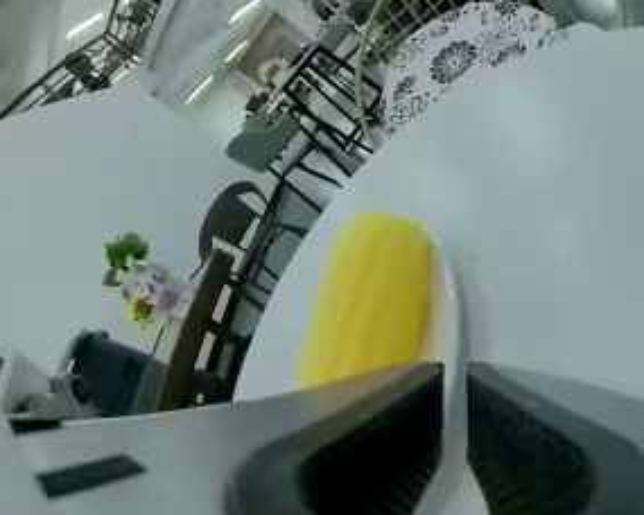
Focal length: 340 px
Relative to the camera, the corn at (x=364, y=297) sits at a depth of 149 mm.
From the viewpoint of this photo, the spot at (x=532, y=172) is 149 mm away.
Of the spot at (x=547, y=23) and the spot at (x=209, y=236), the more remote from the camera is the spot at (x=209, y=236).
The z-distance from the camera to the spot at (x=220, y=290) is 1108 mm.
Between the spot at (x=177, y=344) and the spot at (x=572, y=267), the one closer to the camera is the spot at (x=572, y=267).
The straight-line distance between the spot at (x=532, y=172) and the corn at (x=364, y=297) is 107 mm.
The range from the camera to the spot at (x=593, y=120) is 122 mm.
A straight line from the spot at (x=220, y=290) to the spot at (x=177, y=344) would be 204 mm long.
